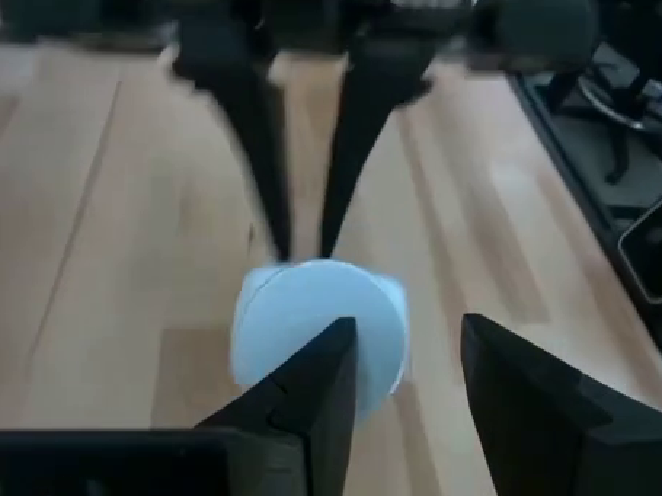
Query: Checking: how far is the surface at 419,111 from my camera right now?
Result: 0.322 m
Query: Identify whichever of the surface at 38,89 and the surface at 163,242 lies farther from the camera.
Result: The surface at 38,89
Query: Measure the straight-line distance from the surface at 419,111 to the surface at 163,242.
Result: 0.195 m
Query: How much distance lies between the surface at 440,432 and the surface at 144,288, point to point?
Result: 0.134 m
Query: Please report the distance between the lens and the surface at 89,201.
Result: 0.226 m
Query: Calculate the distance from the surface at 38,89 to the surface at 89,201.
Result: 0.093 m
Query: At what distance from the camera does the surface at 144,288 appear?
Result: 0.201 m
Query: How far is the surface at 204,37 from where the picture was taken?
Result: 0.147 m
